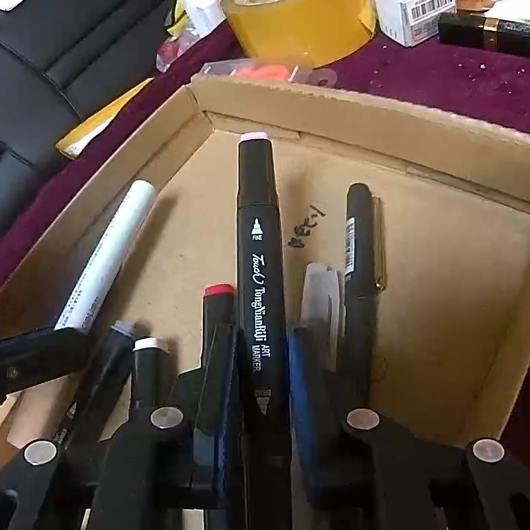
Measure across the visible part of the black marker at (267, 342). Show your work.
Actual span ≈ 1.3 cm
Endpoints: (242, 343), (287, 342)
Span in pixels = √((287 - 242)² + (343 - 342)²) = 45 px
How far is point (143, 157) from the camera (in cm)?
22.7
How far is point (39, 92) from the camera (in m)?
0.906
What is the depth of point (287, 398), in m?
0.112
